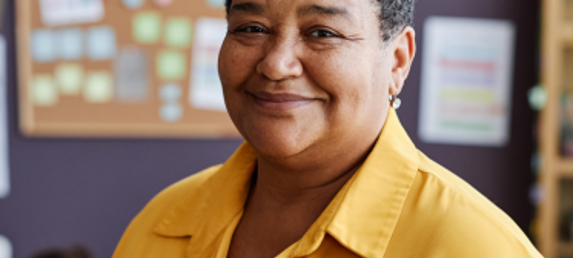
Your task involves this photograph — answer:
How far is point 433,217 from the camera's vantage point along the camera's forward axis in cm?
80

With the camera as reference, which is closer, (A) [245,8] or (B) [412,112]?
(A) [245,8]

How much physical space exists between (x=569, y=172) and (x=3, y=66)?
2.27 metres

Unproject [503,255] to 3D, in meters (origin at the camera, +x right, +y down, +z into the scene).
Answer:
(0.21, 0.12, 0.75)

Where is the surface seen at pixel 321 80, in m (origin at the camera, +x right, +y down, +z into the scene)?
(0.04, -0.05, 0.83)

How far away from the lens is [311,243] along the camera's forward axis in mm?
842

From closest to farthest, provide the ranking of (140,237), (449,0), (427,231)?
1. (427,231)
2. (140,237)
3. (449,0)

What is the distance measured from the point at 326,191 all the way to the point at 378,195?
3.4 inches

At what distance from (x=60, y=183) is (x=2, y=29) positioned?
69 cm

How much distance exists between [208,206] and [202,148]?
2094 mm

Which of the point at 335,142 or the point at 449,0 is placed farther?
the point at 449,0

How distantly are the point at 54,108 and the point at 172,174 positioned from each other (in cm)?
57

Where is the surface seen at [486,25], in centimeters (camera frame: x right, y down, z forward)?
(76, -39, 292)

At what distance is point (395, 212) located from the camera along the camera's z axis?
826 mm

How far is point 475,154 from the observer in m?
2.99

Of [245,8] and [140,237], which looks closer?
[245,8]

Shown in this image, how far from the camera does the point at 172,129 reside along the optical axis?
10.1 ft

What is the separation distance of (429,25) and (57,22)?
150 cm

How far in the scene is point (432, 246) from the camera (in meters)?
0.77

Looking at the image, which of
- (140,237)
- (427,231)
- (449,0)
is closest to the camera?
(427,231)

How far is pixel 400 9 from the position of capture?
0.88m

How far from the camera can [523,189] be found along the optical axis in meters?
2.96

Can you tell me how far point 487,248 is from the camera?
0.76m
